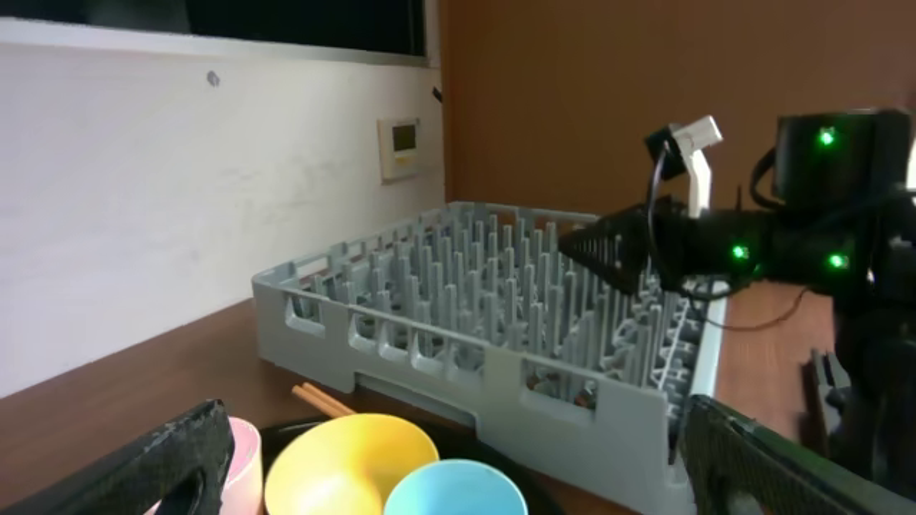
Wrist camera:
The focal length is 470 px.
Operator: How far ahead, along the approach direction, is the bowl near (351, 465) from the gripper fingers?
Options: 49.1 cm | 30.5 cm | 79.2 cm | 18.9 cm
Robot: 18.9 cm
Operator: If the gripper were to line up with the bowl near (351, 465), would it shift left or right?
Options: right | left
Robot: left
